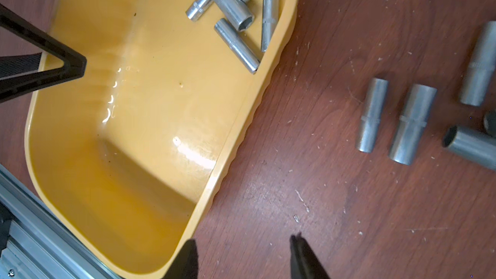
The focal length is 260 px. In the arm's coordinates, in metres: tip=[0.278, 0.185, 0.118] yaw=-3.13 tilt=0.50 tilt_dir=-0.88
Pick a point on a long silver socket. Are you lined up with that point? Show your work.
Long silver socket: at (489, 152)
Going straight down, the gripper lands at: (297, 169)
Offset right in the picture ≈ 0.109 m
Offset up in the picture ≈ 0.026 m
Picture right, in the arm's axes = (cos(yaw), sin(yaw)) = (cos(-3.13), sin(-3.13)) = (-1.000, -0.012)
Picture up, in the arm's axes = (-sin(yaw), cos(yaw)) = (0.012, -1.000)
Move = offset right * picture right + offset up * picture up = 0.109 * (-1.000, -0.012) + 0.026 * (0.012, -1.000) = (-0.109, -0.027) m
Target = tip + move = (0.278, 0.185) + (-0.109, -0.027) = (0.169, 0.158) m
Length of the move = sqrt((-0.109)^2 + (-0.027)^2) = 0.112 m
Lined up (within 0.02 m)? 0.112 >= 0.02, so no
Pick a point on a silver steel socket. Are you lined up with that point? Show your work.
Silver steel socket: at (377, 85)
Going straight down, the gripper lands at: (297, 169)
Offset right in the picture ≈ 0.052 m
Offset up in the picture ≈ 0.060 m
Picture right, in the arm's axes = (cos(yaw), sin(yaw)) = (cos(-3.13), sin(-3.13)) = (-1.000, -0.012)
Picture up, in the arm's axes = (-sin(yaw), cos(yaw)) = (0.012, -1.000)
Move = offset right * picture right + offset up * picture up = 0.052 * (-1.000, -0.012) + 0.060 * (0.012, -1.000) = (-0.051, -0.061) m
Target = tip + move = (0.278, 0.185) + (-0.051, -0.061) = (0.227, 0.124) m
Length of the move = sqrt((-0.051)^2 + (-0.061)^2) = 0.080 m
Lined up (within 0.02 m)? 0.080 >= 0.02, so no
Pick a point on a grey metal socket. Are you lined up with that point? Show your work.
Grey metal socket: at (492, 39)
Going straight down, the gripper lands at: (297, 169)
Offset right in the picture ≈ 0.109 m
Offset up in the picture ≈ 0.085 m
Picture right, in the arm's axes = (cos(yaw), sin(yaw)) = (cos(-3.13), sin(-3.13)) = (-1.000, -0.012)
Picture up, in the arm's axes = (-sin(yaw), cos(yaw)) = (0.012, -1.000)
Move = offset right * picture right + offset up * picture up = 0.109 * (-1.000, -0.012) + 0.085 * (0.012, -1.000) = (-0.108, -0.086) m
Target = tip + move = (0.278, 0.185) + (-0.108, -0.086) = (0.170, 0.099) m
Length of the move = sqrt((-0.108)^2 + (-0.086)^2) = 0.138 m
Lined up (within 0.02 m)? 0.138 >= 0.02, so no
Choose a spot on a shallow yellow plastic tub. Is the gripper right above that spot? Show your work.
Shallow yellow plastic tub: at (136, 133)
Going straight down, the gripper lands at: (297, 169)
Offset right in the picture ≈ -0.153 m
Offset up in the picture ≈ 0.018 m
Picture right, in the arm's axes = (cos(yaw), sin(yaw)) = (cos(-3.13), sin(-3.13)) = (-1.000, -0.012)
Picture up, in the arm's axes = (-sin(yaw), cos(yaw)) = (0.012, -1.000)
Move = offset right * picture right + offset up * picture up = -0.153 * (-1.000, -0.012) + 0.018 * (0.012, -1.000) = (0.153, -0.016) m
Target = tip + move = (0.278, 0.185) + (0.153, -0.016) = (0.431, 0.169) m
Length of the move = sqrt(0.153^2 + (-0.016)^2) = 0.154 m
Lined up (within 0.02 m)? 0.154 >= 0.02, so no
